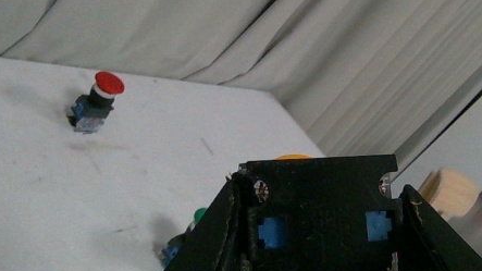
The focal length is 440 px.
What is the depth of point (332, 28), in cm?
98.2
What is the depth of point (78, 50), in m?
0.60
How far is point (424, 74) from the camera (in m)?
1.43
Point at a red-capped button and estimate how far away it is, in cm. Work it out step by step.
Position in the image: (108, 82)
Edge pixels: (95, 76), (123, 90)
Size in the image = √((123 - 95)² + (90 - 76)²) = 31 px
True size ≈ 3.7 cm
Depth = focal length × true size / size in the image = 440 × 3.7 / 31 = 52.5 cm
